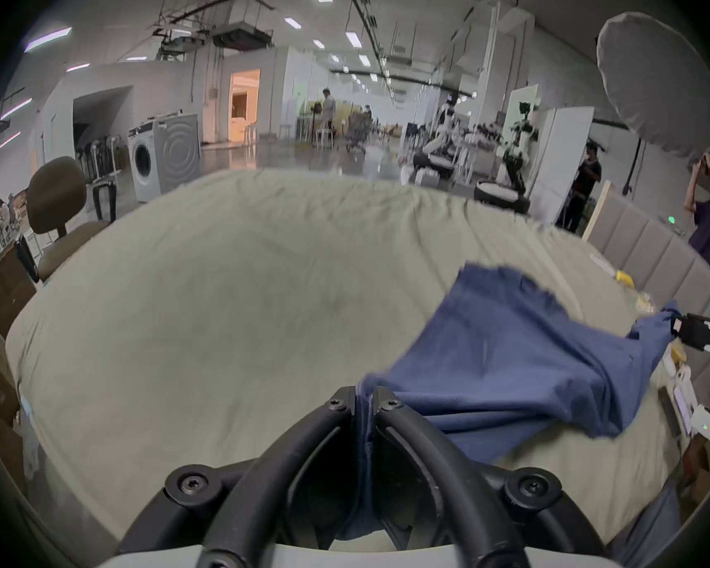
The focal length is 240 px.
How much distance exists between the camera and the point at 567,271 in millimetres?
520

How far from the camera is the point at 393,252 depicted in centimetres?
44.3

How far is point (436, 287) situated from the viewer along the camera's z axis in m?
0.37

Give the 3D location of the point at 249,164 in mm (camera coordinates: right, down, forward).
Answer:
(-1773, -1989, 3376)

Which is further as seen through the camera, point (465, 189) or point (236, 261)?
point (465, 189)

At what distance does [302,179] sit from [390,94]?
6.58m

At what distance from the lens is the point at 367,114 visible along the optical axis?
4023 millimetres

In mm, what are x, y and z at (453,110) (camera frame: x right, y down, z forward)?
(1550, -2801, 2884)

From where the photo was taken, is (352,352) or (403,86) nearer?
(352,352)

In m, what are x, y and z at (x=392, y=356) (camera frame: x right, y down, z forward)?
(0.043, 0.083, 0.258)

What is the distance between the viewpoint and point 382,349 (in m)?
0.27

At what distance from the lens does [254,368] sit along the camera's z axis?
22.5 cm

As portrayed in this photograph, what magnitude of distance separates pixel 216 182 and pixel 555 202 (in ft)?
10.70

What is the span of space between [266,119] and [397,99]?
370.3cm

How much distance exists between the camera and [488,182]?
8.201 feet

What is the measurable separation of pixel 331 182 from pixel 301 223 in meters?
0.38

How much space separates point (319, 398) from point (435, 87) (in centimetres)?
740.0

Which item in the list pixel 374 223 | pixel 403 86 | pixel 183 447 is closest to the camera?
pixel 183 447

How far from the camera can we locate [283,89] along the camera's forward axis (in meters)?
4.82

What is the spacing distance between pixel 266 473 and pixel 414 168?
13.615 ft

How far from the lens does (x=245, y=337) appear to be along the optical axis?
25.4cm

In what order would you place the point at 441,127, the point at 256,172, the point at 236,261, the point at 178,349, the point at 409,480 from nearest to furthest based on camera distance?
the point at 409,480 → the point at 178,349 → the point at 236,261 → the point at 256,172 → the point at 441,127

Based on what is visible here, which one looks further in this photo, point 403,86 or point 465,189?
point 403,86
